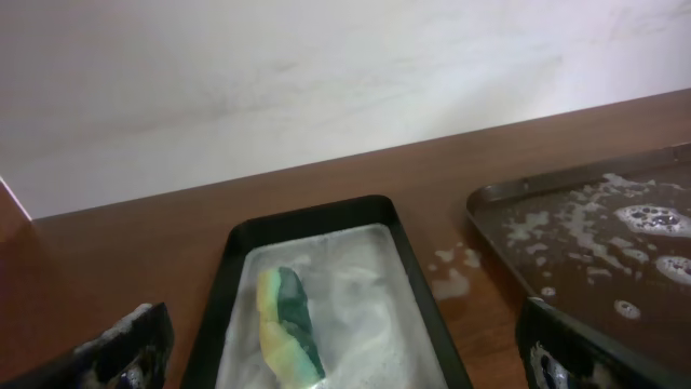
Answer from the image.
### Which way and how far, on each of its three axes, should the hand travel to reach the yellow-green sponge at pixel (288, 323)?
Relative to the jaws and in their own frame, the yellow-green sponge at pixel (288, 323) is 4.3 centimeters left, 12.9 centimeters down and 12.1 centimeters forward.

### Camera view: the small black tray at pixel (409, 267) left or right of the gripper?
Measured against the claw, the small black tray at pixel (409, 267) lies right.

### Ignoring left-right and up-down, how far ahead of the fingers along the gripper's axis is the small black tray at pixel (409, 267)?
Projected onto the approach axis, the distance from the fingertips to the small black tray at pixel (409, 267) comes to 20.0 centimeters.

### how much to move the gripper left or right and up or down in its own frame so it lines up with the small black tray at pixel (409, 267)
To center the small black tray at pixel (409, 267) on the tool axis, the gripper moves 6.1 centimeters right and 13.7 centimeters down.

